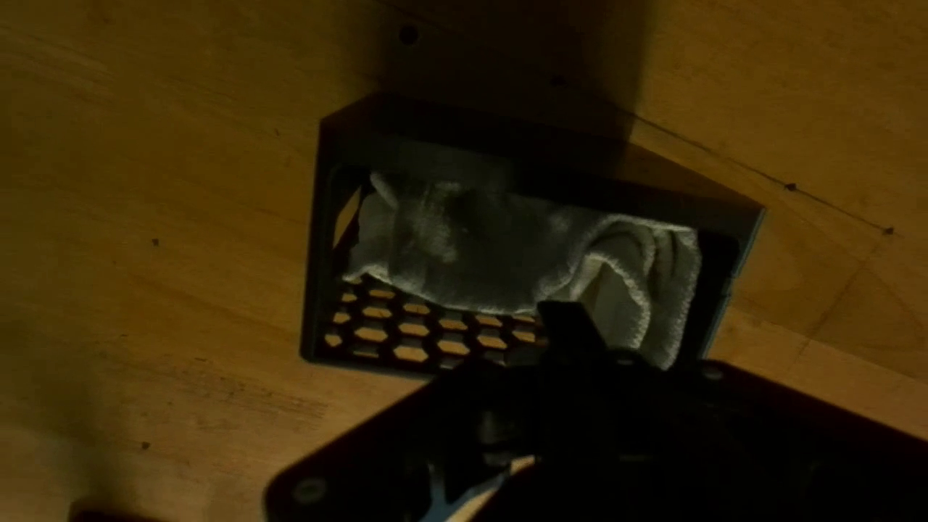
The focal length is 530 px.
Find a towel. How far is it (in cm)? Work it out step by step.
Location: (484, 251)
Endpoints: (358, 217), (690, 302)
Apparent span = sqrt((690 - 358)**2 + (302 - 217)**2) = 343 px
Real span ~ 12.6 cm
Depth = focal length * real span / apparent span = 530 * 12.6 / 343 = 19.5 cm
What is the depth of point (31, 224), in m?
0.293
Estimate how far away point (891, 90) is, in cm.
27.4
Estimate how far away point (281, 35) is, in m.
0.259
